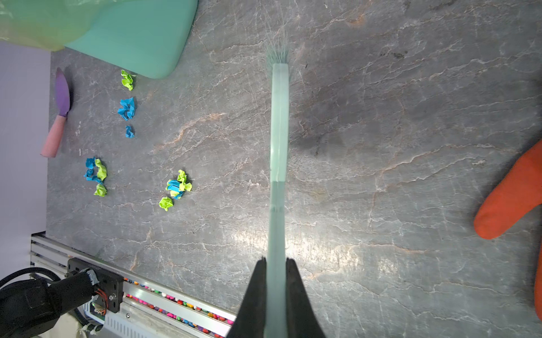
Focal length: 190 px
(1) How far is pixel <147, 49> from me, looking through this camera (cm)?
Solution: Approx. 29.6 centimeters.
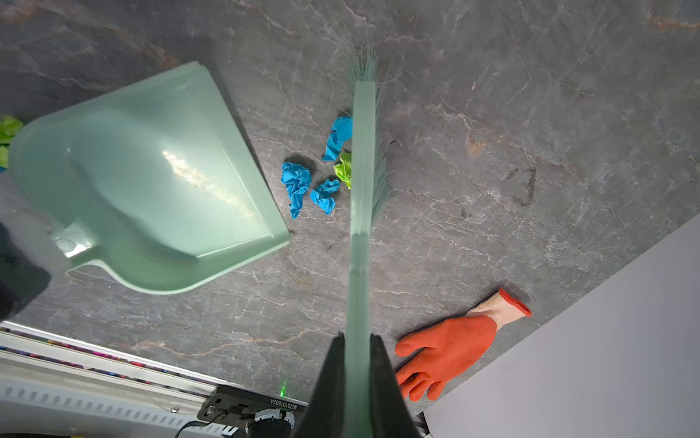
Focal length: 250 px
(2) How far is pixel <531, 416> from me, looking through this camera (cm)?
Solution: Approx. 37.6 centimeters.
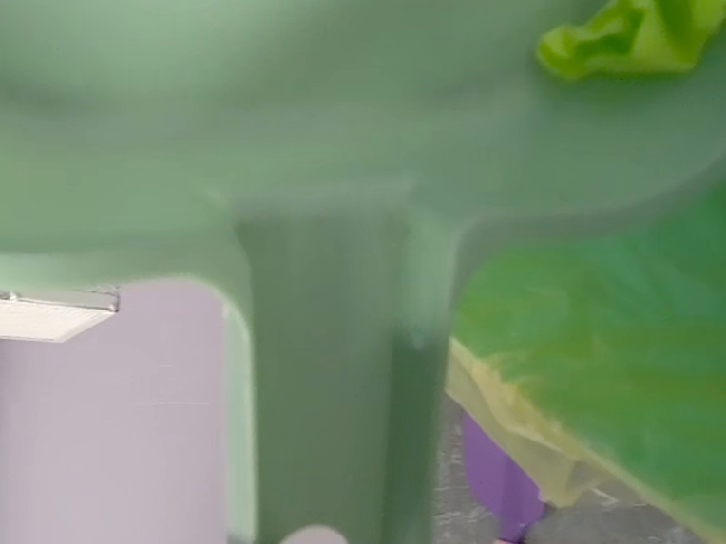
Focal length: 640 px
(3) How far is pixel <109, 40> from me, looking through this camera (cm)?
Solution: Approx. 7.4 centimeters.
